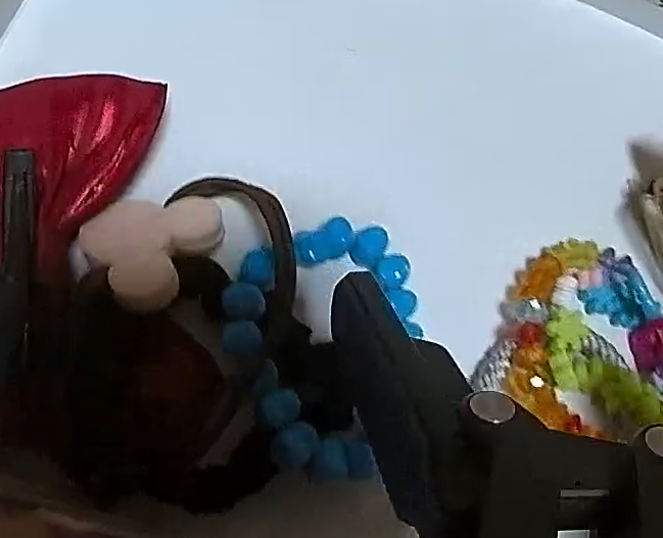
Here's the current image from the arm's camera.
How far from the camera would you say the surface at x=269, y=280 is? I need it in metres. Along the camera's viewing axis, the surface at x=269, y=280 is 0.151 m out.
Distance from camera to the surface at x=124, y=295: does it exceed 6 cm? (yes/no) Yes.
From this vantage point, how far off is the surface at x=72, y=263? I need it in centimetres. Relative to the camera, the surface at x=72, y=263 sits at a depth of 14.1 cm.
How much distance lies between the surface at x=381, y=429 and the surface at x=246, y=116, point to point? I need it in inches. Measured point to point, the surface at x=381, y=429 and the surface at x=246, y=116 are 4.4 in apart.
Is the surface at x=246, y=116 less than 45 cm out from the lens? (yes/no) Yes.
